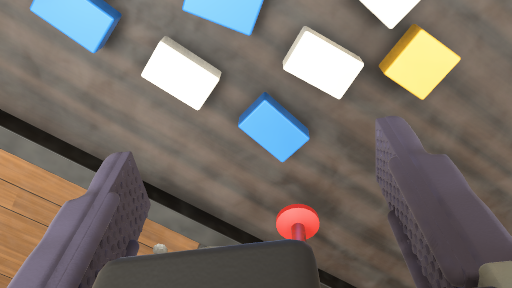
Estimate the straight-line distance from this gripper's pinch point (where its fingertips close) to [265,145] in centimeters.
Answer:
33.1

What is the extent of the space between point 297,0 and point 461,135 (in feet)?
0.902

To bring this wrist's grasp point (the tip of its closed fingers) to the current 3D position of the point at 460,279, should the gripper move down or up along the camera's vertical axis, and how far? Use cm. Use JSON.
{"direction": "down", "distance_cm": 2.1}

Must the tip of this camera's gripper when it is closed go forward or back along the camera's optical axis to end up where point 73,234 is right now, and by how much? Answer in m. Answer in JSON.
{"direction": "back", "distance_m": 0.044}

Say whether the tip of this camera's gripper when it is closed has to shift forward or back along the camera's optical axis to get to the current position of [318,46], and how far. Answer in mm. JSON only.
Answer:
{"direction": "forward", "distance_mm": 268}

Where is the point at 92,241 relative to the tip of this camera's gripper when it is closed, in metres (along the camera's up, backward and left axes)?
(-0.020, 0.045, 0.047)

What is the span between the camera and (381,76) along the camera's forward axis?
469 mm

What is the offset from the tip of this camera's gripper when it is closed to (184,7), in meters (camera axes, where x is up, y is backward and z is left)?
(0.151, -0.252, 0.075)

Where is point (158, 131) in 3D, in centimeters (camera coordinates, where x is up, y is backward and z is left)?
(1.7, -51.6, 12.9)

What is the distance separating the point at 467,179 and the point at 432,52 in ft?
0.697

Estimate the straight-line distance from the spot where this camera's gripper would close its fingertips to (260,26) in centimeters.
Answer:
32.0

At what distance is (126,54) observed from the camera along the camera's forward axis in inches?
18.34

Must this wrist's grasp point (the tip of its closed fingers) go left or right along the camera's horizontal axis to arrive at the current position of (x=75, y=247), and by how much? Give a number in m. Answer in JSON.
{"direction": "left", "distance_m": 0.050}

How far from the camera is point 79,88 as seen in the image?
0.489m

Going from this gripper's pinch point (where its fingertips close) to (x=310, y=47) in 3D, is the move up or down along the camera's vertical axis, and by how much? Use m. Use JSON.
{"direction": "up", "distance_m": 0.113}

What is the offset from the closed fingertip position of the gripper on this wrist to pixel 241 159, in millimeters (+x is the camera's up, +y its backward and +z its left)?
(-13, -376, 20)

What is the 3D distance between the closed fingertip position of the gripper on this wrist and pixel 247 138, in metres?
0.360

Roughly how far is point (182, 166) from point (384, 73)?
28.9 cm

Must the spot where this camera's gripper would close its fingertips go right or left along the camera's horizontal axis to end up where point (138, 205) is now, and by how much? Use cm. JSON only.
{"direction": "left", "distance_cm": 4.6}

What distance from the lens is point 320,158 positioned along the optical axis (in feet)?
1.735
